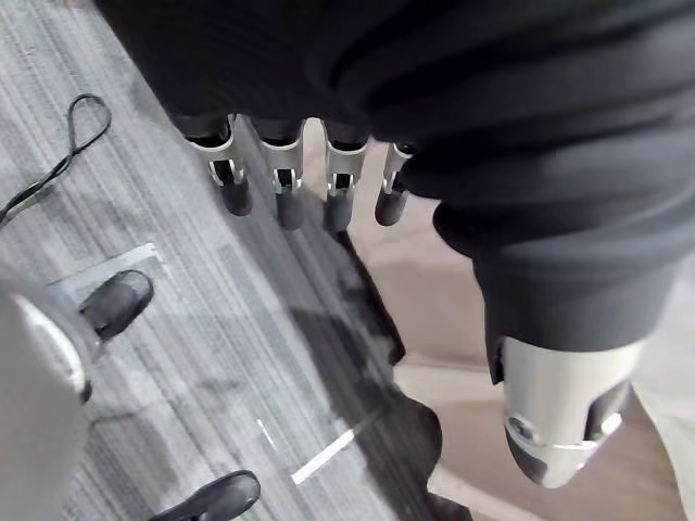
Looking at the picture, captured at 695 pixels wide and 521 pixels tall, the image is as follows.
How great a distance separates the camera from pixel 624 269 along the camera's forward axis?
0.173 ft

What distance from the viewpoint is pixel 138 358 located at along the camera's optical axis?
0.523m

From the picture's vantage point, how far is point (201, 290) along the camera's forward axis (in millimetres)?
569

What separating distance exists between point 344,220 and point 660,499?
35.6 cm

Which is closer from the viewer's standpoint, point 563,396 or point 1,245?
point 563,396

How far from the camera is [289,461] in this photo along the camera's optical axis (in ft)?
1.966

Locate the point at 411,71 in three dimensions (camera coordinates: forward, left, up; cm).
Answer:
(5.0, -0.8, 3.0)

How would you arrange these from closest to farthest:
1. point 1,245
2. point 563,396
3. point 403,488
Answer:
1. point 563,396
2. point 1,245
3. point 403,488

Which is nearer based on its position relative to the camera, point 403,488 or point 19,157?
point 19,157

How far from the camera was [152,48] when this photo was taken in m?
0.070

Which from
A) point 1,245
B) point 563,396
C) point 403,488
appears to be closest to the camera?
point 563,396

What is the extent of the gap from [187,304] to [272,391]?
215 millimetres

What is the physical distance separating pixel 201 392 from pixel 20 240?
13.61 inches

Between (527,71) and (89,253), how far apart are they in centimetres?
63.4

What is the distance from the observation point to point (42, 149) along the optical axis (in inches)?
19.30

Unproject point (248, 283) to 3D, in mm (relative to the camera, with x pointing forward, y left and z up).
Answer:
(601, 199, -24)

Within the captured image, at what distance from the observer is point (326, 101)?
7.4cm

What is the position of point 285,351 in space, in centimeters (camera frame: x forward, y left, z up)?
(61.5, 13.4, -15.1)

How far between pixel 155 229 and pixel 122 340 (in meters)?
0.183

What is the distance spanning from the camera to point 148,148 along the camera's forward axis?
549mm

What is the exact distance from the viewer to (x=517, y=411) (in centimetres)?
8.1

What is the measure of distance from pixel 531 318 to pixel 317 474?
673 millimetres

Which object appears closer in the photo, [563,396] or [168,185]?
[563,396]
